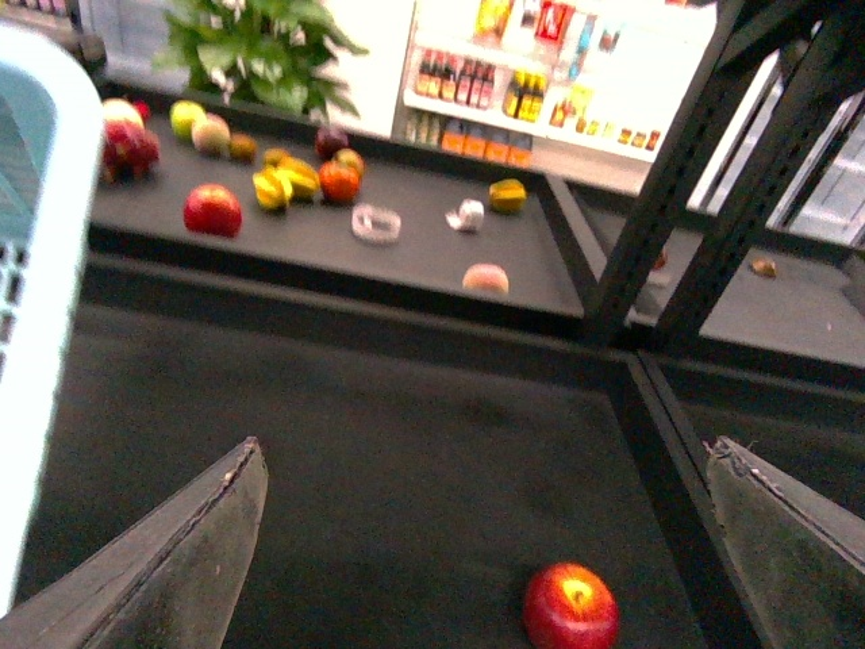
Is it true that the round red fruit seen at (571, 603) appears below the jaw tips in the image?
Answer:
Yes.
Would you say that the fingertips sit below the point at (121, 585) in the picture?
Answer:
No.
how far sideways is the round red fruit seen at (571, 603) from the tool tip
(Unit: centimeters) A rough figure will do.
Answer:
That's 11 cm right.
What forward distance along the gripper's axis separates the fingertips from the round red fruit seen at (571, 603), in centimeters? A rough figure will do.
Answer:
The round red fruit seen at (571, 603) is 21 cm ahead.
